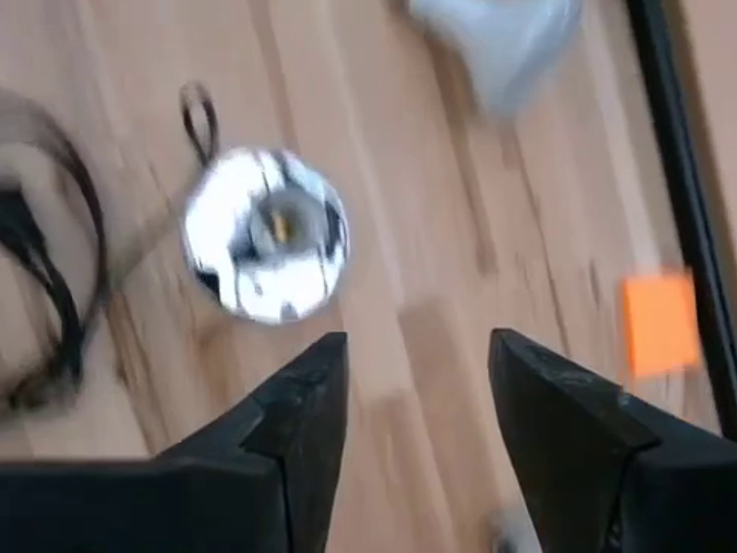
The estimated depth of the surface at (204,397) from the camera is twelve inches.
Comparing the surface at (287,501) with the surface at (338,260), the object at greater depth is the surface at (338,260).
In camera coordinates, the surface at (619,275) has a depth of sixteen inches.
